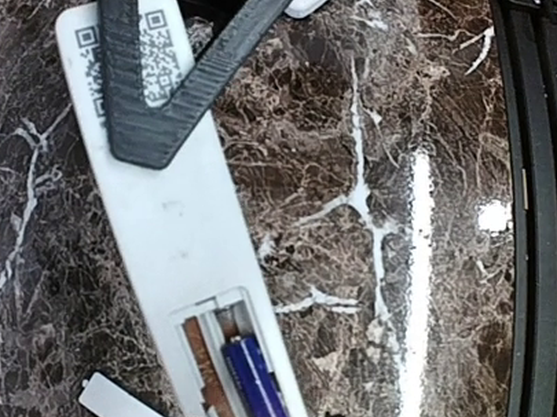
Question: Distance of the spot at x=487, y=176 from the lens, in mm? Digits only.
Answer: 305

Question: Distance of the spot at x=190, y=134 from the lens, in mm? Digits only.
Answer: 124

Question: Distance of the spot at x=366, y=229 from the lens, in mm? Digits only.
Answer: 294

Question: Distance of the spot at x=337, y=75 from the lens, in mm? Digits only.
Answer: 316

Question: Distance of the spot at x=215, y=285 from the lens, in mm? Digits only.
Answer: 128

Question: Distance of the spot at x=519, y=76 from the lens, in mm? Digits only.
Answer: 328

